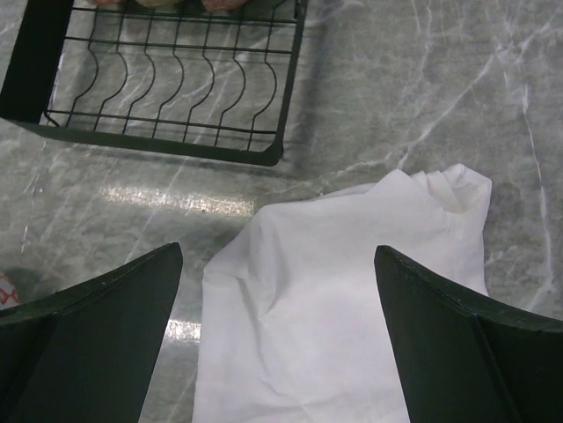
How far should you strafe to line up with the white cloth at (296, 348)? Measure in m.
right by 0.013 m
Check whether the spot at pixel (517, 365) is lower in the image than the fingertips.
yes
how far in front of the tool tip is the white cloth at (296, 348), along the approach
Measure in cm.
approximately 3.1 cm
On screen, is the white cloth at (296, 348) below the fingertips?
yes
